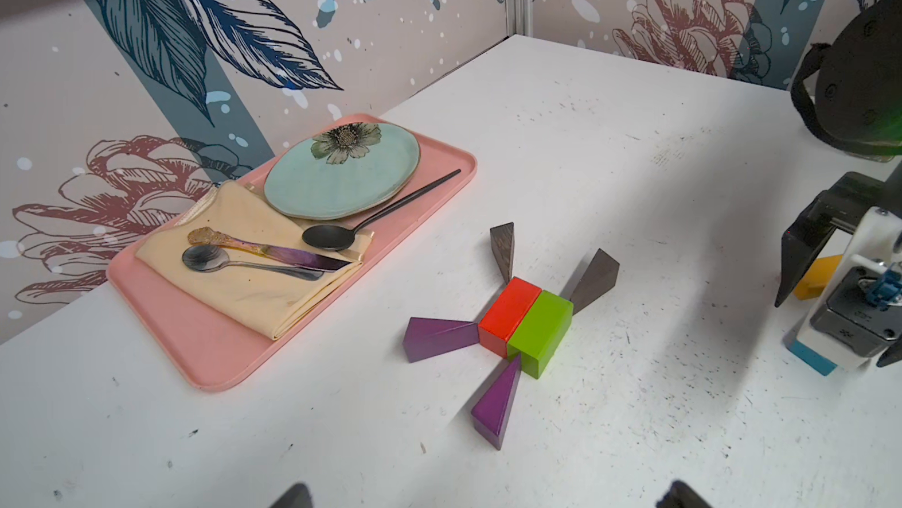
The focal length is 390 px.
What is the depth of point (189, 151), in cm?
48.2
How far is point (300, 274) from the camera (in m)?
0.407
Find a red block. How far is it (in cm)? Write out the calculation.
Position in the image: (512, 306)
Opposite edges: (488, 349), (524, 281)
Span in pixels = √((524 − 488)² + (349 − 281)²) = 77 px
Physical span ≈ 6.4 cm
Depth = focal length × physical span / span in pixels = 390 × 6.4 / 77 = 32.4 cm
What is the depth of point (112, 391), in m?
0.347
